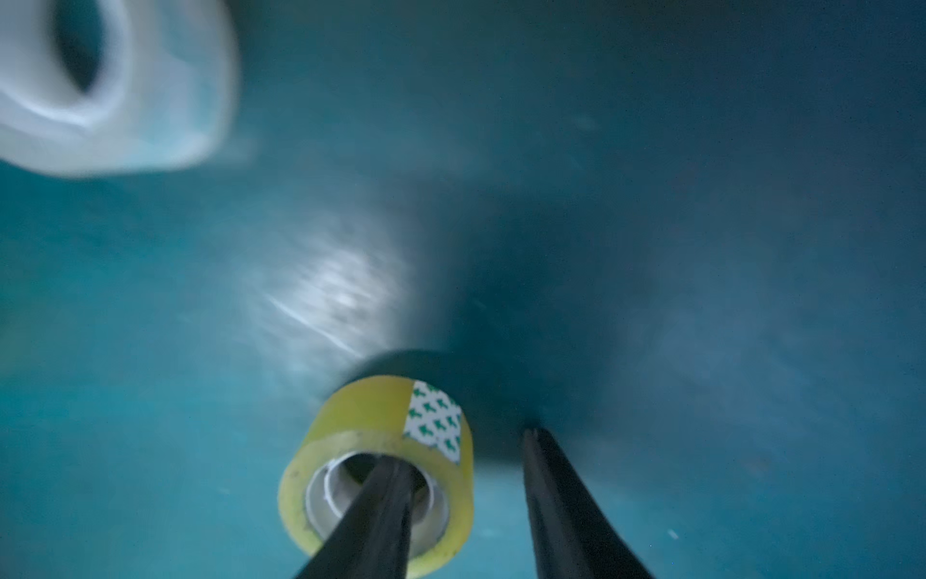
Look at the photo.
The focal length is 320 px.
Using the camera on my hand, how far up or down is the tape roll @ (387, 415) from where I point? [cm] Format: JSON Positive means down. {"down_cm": -2.6}
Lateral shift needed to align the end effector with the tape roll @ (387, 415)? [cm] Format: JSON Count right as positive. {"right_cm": -1.8}
